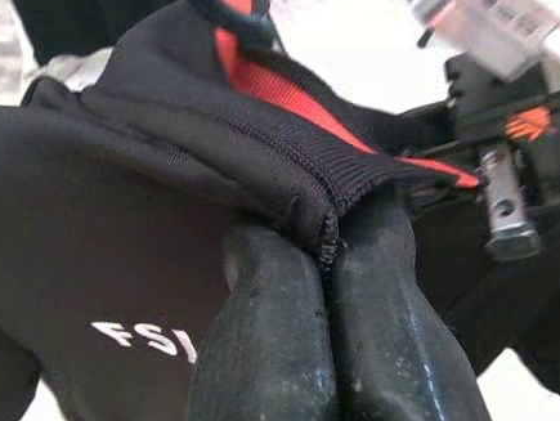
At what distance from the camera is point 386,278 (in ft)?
0.222

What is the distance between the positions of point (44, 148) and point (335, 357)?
0.099 meters

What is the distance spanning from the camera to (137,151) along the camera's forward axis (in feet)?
0.355

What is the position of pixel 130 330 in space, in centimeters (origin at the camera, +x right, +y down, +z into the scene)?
(-5.8, 4.7, 20.0)

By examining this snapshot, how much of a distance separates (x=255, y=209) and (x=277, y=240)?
10mm

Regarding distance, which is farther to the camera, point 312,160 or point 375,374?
point 312,160

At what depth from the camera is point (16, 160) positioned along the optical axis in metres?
0.143

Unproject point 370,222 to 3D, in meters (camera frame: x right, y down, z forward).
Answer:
(0.014, 0.002, 0.078)

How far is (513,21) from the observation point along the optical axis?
0.139 m

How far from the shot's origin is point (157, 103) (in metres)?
0.112

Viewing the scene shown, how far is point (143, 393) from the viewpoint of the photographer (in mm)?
224

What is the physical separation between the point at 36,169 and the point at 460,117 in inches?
5.08

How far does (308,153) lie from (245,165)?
0.44 inches

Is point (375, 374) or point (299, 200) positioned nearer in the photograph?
point (375, 374)

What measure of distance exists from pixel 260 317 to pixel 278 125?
0.043 m

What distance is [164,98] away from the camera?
11.3cm

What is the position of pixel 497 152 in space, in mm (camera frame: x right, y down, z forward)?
(70, -19, 166)

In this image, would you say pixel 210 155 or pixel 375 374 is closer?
pixel 375 374

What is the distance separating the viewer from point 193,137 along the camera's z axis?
3.94 inches

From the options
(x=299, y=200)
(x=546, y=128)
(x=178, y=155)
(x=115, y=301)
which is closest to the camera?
(x=299, y=200)

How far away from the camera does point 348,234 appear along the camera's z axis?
0.251 feet

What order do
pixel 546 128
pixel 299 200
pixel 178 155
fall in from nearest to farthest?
pixel 299 200 → pixel 178 155 → pixel 546 128

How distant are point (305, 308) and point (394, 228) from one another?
0.071ft
